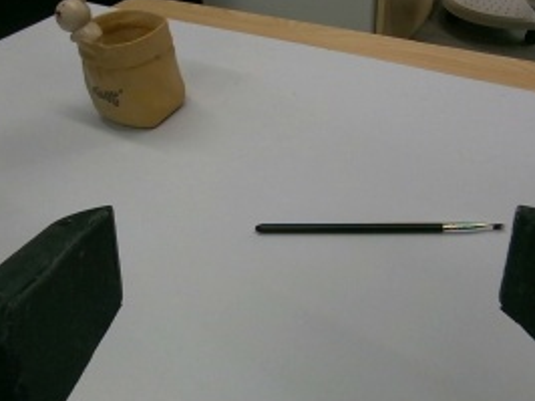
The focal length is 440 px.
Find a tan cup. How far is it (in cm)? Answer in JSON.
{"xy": [131, 67], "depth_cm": 33.9}
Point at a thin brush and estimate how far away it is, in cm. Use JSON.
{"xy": [379, 228], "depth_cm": 27.0}
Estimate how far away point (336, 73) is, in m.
0.417
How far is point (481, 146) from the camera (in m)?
0.322
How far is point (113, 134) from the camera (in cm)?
37.8
